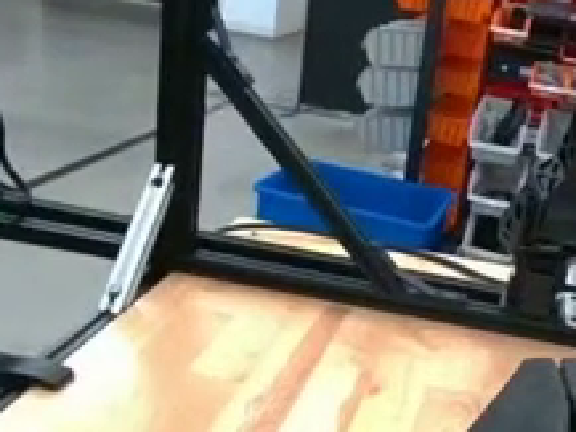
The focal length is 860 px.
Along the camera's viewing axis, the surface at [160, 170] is 85.4 cm out.
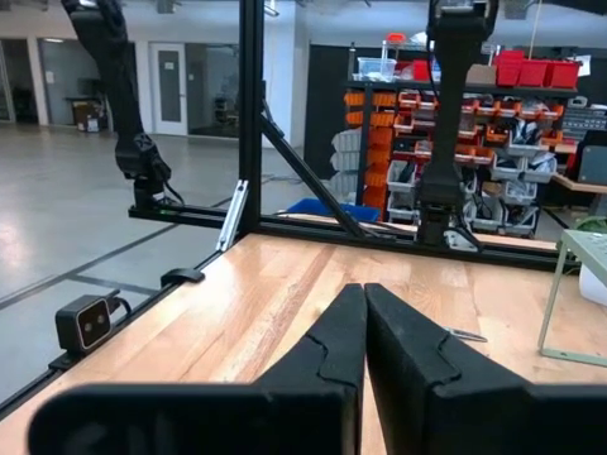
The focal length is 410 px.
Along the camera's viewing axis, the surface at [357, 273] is 66.9 cm out.
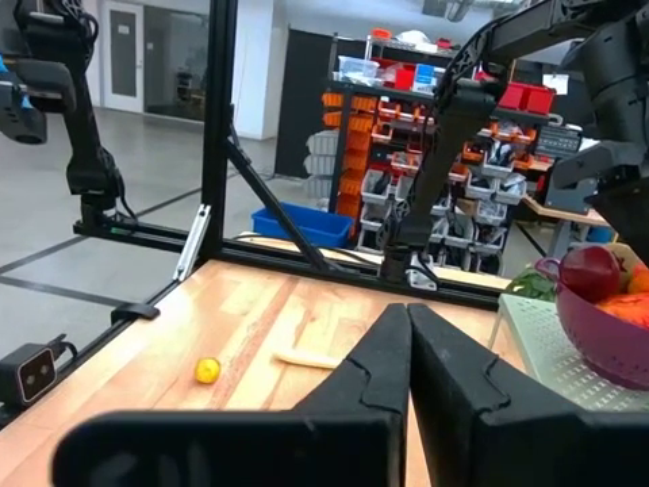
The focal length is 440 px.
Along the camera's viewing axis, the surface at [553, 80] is 374.4 cm out.
